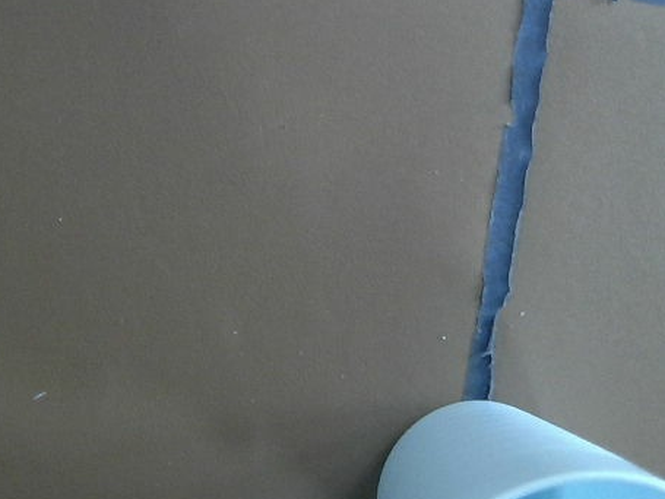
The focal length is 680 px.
| camera range to the point at 540,250 (cm) | 20.1 |
| the point at 426,296 distance to camera (cm) | 20.0 |
| spatial distance the point at 63,353 to the point at 426,296 (cm) | 10.5 |
| Euclidean the point at 190,119–the point at 640,264 (cm) | 14.0 |
| range to the point at 190,119 (cm) | 19.5 |
